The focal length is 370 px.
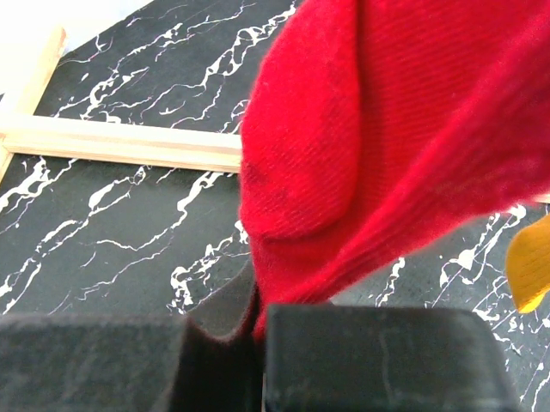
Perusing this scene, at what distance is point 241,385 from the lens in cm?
6.1

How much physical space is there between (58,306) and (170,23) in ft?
0.999

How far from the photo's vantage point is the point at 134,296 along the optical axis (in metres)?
0.289

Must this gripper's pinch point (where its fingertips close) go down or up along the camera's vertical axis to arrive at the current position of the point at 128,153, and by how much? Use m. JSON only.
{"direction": "up", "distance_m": 0.064}

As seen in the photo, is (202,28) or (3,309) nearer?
(3,309)

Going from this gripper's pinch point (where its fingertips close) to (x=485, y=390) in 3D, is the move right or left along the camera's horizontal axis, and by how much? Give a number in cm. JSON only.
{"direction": "right", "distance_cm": 1.7}

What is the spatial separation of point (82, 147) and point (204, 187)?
107mm

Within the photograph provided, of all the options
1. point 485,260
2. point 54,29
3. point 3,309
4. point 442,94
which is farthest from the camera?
point 54,29

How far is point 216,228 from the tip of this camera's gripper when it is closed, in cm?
17.2

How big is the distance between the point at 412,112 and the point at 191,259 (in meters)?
0.262

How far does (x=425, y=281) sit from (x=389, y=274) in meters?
0.031

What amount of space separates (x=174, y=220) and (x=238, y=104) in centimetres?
13.3

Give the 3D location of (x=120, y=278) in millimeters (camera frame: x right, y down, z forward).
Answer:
(-120, 57, 294)

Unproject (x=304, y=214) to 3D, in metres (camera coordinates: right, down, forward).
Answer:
(0.007, 0.002, 0.081)

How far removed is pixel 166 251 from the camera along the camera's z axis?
0.305 metres

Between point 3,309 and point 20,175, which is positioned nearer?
point 3,309

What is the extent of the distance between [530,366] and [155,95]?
40.4cm

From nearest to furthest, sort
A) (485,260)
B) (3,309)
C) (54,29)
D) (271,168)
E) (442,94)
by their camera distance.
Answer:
(442,94) → (271,168) → (3,309) → (485,260) → (54,29)

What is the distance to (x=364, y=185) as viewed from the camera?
0.074 meters

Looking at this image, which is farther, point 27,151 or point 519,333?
point 27,151

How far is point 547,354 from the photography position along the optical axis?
0.933ft

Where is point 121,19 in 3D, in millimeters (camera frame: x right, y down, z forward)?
(-165, -201, 408)

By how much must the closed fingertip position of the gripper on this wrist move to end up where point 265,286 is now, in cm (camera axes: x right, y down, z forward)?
(-0.2, 0.1, -5.7)

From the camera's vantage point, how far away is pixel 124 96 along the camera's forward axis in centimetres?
36.5

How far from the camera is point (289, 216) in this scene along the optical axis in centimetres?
8.4

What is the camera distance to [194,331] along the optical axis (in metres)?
0.041

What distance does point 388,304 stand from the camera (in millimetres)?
296
